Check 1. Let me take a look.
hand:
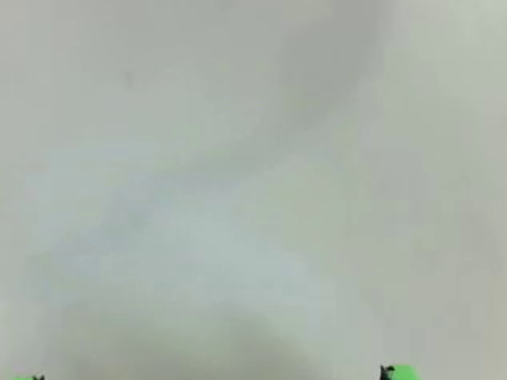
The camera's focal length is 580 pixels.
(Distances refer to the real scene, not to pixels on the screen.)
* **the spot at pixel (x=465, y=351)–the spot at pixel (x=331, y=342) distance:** 7.6 cm
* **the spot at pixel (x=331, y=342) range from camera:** 26.1 cm
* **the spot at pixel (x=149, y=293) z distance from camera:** 24.5 cm
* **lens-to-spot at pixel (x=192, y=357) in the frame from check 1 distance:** 24.4 cm
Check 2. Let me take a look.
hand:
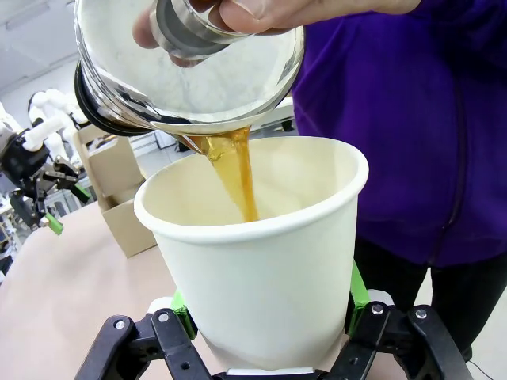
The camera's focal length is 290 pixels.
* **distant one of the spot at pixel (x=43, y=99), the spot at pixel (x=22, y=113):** The spot at pixel (x=22, y=113)
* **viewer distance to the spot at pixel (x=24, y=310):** 35.8 cm
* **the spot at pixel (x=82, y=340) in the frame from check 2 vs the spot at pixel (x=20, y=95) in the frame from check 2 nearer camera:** The spot at pixel (x=82, y=340) in the frame from check 2
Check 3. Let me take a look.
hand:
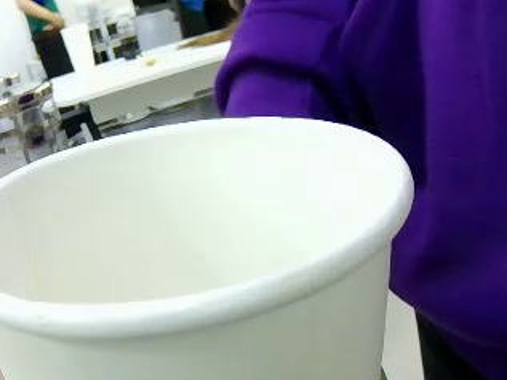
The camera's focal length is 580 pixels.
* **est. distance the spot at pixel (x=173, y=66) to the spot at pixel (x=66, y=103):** 32.5 cm
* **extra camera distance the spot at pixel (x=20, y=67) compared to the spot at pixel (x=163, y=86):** 416.7 cm
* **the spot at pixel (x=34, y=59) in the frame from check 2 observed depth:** 349.2 cm
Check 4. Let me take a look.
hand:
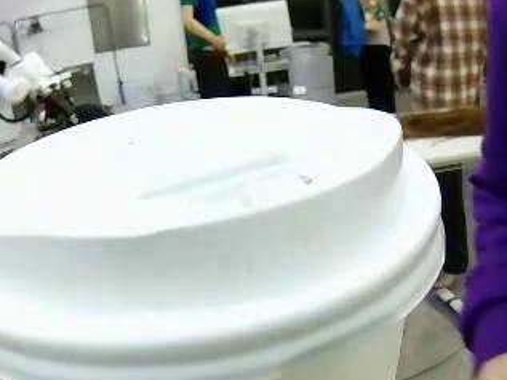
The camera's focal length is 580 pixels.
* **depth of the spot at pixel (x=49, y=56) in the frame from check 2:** 379.0 cm
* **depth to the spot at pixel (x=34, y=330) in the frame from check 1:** 23.0 cm
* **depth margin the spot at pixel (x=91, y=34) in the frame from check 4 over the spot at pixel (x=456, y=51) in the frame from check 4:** 351.5 cm
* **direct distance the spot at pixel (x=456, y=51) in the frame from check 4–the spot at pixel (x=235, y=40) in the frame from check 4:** 277.4 cm
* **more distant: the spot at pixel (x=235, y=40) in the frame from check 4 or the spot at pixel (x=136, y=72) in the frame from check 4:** The spot at pixel (x=136, y=72) in the frame from check 4
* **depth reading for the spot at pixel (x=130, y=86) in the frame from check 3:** 149.3 cm
